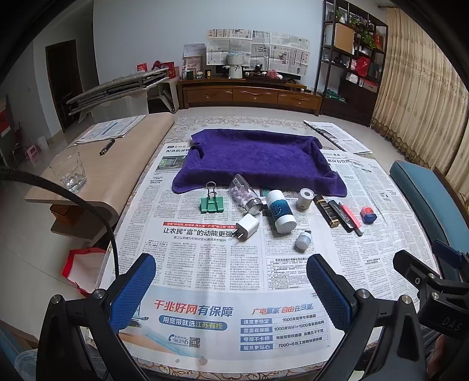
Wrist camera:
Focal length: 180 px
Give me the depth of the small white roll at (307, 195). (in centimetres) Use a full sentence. The small white roll at (307, 195) is at a depth of 33.3cm.
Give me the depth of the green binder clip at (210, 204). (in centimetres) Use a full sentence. The green binder clip at (210, 204) is at a depth of 33.2cm.
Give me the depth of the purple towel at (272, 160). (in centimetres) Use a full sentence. The purple towel at (272, 160) is at a depth of 44.1cm.
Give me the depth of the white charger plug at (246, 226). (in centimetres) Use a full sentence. The white charger plug at (246, 226) is at a depth of 27.9cm.
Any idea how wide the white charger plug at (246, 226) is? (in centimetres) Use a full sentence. In reality, the white charger plug at (246, 226) is 2.9cm wide.
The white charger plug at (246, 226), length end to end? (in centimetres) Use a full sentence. Judging from the image, the white charger plug at (246, 226) is about 4.6cm long.
